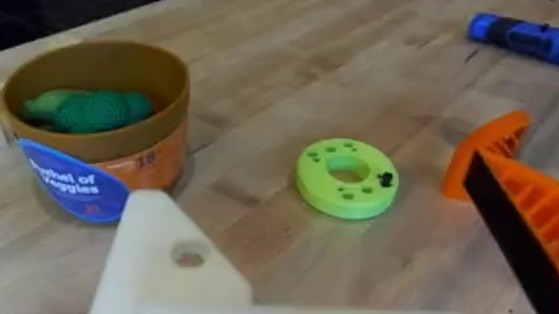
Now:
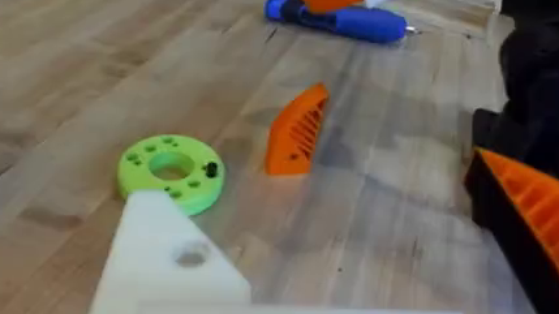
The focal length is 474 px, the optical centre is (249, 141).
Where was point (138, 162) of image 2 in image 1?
[317, 159]
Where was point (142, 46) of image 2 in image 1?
[336, 53]
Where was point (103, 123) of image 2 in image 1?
[290, 119]
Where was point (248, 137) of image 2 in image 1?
[429, 154]
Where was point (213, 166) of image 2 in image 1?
[388, 176]
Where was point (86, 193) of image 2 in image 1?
[267, 178]
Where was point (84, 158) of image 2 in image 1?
[269, 147]
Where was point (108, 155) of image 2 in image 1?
[291, 149]
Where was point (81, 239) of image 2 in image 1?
[257, 217]
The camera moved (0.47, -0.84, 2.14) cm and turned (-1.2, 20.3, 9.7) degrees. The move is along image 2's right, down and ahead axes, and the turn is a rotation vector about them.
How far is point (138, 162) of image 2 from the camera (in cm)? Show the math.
Match in image 1: (317, 159)
Lens distortion: small
With the camera's turn undone = (317, 159) rotated by (1.2, -20.3, -9.7) degrees = (149, 152)
Disparity in x = 149 - 138 = 11 px
Pixels from centre = 149 - 249 = -100 px
Depth = (focal length · move right - pixels from centre · move ahead) / disparity = (474 · 0.47 - (-100) · 2.14) / 11 = (222.78 - (-214)) / 11 = 436.78 / 11 = 39.7 cm
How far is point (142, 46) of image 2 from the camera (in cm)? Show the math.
Match in image 1: (336, 53)
Lens distortion: small
With the camera's turn undone = (336, 53) rotated by (1.2, -20.3, -9.7) degrees = (150, 43)
Disparity in x = 150 - 142 = 8 px, too small to triangulate
Depth by eye ≈ 59.9 cm
